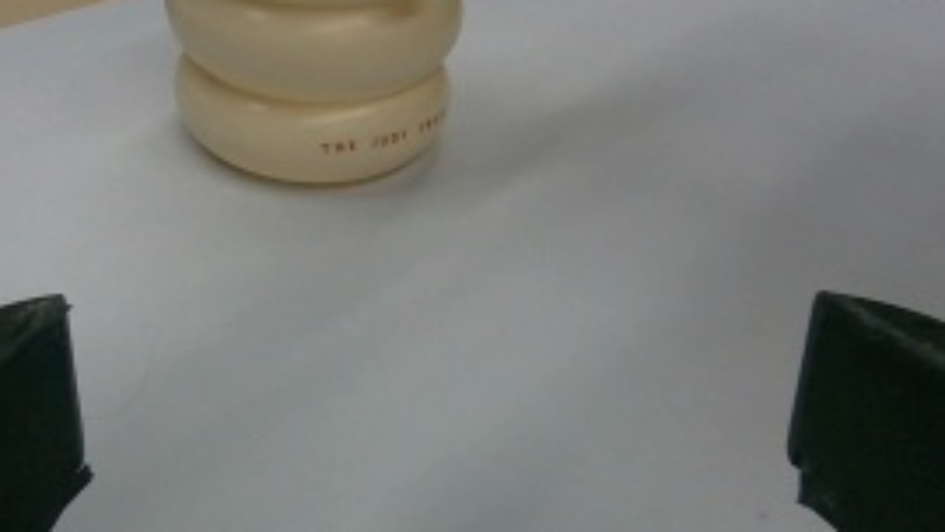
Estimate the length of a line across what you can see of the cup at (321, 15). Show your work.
Real size ≈ 9.6 cm
Edge pixels: (169, 15), (460, 15)
Size in pixels = 460 − 169 = 291 px
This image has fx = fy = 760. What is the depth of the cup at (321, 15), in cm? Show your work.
Depth = focal length × real size ÷ size in pixels = 760 × 9.6 ÷ 291 = 25.1 cm
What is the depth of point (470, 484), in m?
0.188
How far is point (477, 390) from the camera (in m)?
0.210
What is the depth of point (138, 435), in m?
0.193
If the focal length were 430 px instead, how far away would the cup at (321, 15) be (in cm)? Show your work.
Depth = focal length × real size ÷ size in pixels = 430 × 9.6 ÷ 291 = 14.2 cm
